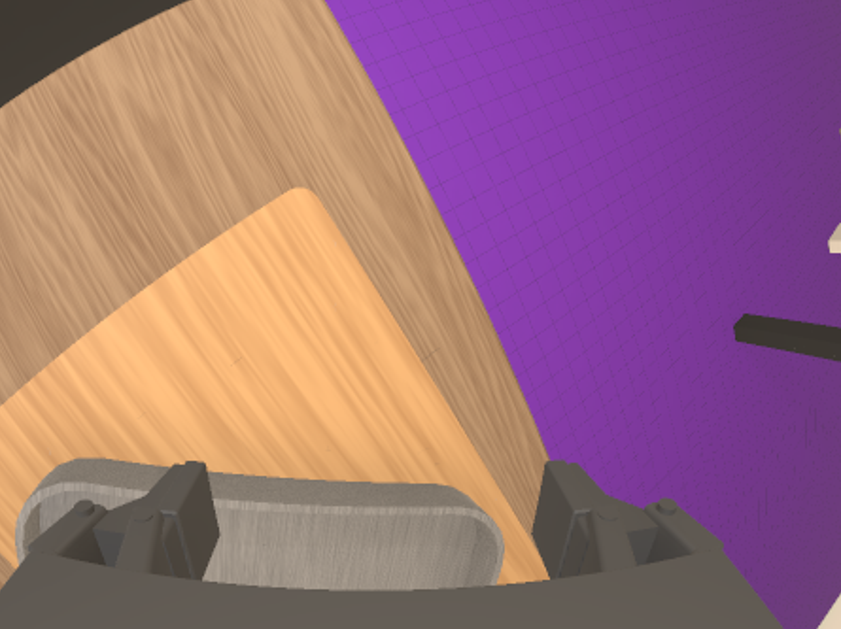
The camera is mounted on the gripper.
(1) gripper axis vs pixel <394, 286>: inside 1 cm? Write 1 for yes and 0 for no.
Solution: 0
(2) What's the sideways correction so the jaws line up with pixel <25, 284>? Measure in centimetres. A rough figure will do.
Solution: 17 cm to the left
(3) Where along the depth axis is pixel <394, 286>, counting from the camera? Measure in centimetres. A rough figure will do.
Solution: Around 24 cm
